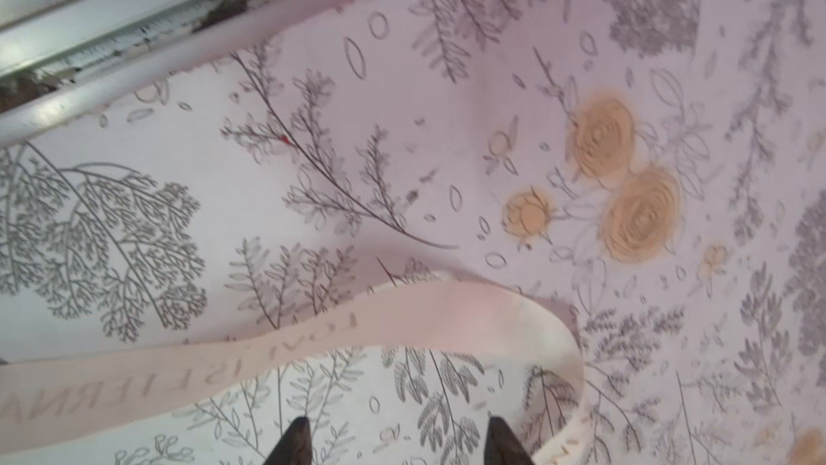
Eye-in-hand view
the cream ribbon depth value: 0.117 m
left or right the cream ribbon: left
